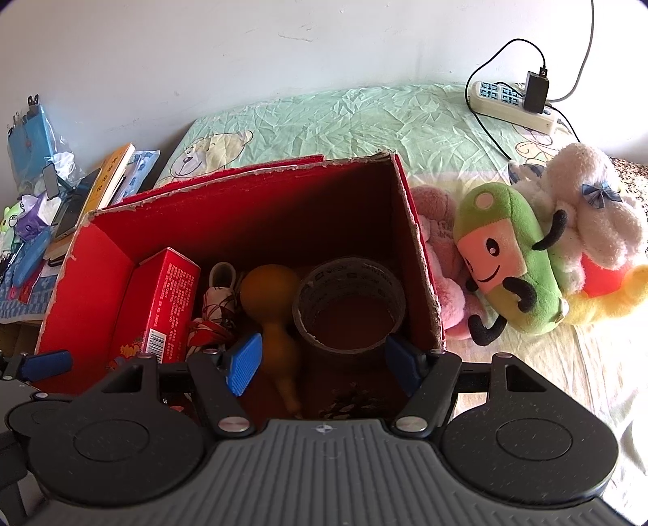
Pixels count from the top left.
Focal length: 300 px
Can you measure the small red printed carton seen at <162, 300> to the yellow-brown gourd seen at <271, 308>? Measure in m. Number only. 0.102
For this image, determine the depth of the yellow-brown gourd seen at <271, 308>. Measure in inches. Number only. 9.6
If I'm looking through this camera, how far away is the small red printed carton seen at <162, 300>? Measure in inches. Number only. 9.5
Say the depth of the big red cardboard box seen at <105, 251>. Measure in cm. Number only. 25.6
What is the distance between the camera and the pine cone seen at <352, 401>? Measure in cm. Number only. 20.5
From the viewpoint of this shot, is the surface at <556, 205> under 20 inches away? Yep
